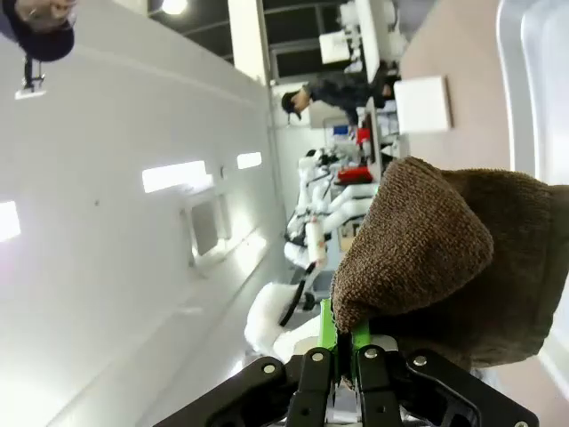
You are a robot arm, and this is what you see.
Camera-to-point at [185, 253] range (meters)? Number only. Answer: 2.87
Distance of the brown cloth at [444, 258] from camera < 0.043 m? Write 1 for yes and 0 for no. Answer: 0
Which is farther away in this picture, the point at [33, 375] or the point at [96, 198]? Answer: point at [96, 198]
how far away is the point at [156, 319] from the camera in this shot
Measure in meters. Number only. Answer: 2.35
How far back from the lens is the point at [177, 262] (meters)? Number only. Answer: 2.72
